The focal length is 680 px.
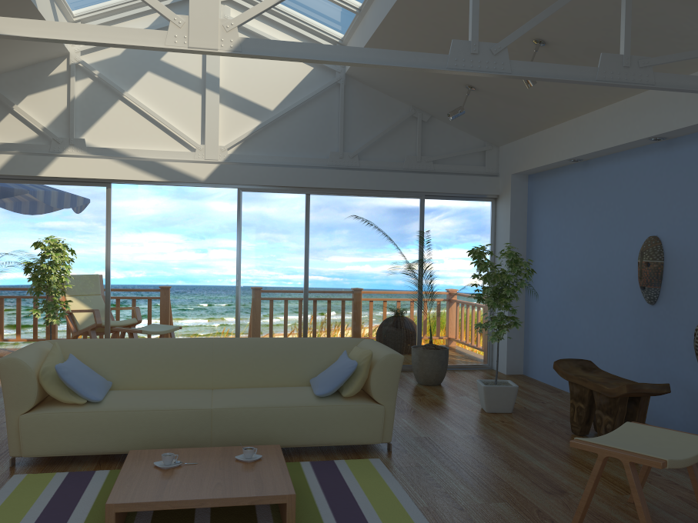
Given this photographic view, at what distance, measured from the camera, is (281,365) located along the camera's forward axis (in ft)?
16.0

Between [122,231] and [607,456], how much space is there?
11652mm

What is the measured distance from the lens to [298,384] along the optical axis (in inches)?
192

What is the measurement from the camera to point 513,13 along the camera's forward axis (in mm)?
4770

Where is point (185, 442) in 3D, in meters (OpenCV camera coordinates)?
(-0.98, 1.09, 4.11)

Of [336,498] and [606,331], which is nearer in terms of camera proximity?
[336,498]

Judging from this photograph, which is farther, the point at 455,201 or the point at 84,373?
the point at 455,201

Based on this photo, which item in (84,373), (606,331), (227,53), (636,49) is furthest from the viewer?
(606,331)

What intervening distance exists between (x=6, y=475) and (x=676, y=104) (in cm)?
488

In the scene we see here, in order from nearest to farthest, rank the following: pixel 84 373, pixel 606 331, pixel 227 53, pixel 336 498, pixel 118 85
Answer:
pixel 227 53, pixel 336 498, pixel 84 373, pixel 606 331, pixel 118 85

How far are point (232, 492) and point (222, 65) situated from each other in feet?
17.4

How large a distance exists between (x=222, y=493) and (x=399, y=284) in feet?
15.7

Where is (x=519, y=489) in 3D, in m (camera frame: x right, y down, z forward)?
(0.94, 1.26, 3.73)

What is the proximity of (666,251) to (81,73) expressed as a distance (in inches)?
226

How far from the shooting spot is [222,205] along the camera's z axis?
13718 mm

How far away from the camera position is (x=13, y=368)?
3.97m

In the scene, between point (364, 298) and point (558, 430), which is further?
point (364, 298)

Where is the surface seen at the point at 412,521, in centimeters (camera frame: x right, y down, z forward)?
(30, 124, 322)

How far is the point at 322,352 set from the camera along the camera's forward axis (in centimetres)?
497

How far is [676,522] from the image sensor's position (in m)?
3.28

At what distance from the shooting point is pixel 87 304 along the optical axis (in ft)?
23.1

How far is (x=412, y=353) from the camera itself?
22.3 ft

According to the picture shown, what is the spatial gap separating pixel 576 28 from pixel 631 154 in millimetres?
1423
